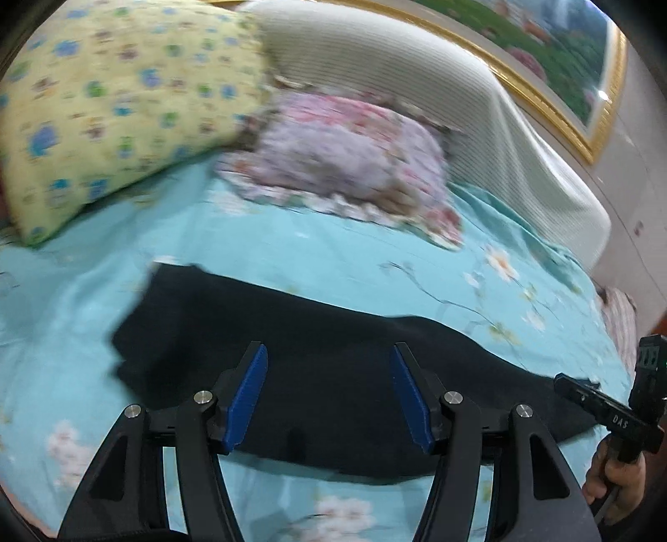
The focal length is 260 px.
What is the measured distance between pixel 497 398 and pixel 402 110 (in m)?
0.525

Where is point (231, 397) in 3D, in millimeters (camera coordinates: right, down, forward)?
(-32, 39, 75)

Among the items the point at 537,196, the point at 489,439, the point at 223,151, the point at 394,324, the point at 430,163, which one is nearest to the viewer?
the point at 489,439

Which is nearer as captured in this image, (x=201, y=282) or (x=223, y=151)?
(x=201, y=282)

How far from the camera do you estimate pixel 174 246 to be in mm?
244

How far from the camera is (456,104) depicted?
1.322ft

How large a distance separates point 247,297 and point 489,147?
0.605m

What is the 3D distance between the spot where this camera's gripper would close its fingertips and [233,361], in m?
0.090

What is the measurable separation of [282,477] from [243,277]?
0.632 ft

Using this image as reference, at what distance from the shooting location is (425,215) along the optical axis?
1.443ft

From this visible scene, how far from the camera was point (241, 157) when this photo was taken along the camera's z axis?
1.227 feet

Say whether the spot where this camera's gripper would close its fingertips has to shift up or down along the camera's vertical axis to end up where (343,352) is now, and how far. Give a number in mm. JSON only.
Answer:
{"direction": "down", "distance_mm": 26}

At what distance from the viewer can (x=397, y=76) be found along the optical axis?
15.16 inches

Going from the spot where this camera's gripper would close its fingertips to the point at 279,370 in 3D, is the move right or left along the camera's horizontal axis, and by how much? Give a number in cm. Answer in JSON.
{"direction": "left", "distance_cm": 3.7}

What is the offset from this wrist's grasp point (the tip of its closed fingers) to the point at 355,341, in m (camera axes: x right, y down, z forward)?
(0.024, 0.019, 0.090)

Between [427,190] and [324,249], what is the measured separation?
248 millimetres

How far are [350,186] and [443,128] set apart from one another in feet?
0.904

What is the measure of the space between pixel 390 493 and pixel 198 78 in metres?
0.529

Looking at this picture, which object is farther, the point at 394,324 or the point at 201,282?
the point at 394,324

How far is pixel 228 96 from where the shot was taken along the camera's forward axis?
0.312m

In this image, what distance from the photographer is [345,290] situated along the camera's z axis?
292 mm

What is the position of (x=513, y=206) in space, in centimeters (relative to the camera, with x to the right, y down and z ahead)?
(50.9, -20.3, 55.0)

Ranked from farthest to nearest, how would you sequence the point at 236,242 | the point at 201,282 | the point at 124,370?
1. the point at 236,242
2. the point at 201,282
3. the point at 124,370

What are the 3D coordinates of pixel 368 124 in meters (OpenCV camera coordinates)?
(0.072, -0.281, 0.397)

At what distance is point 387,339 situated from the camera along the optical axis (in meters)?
0.231

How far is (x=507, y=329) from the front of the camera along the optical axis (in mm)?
338

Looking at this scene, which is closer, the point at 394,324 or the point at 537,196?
the point at 394,324
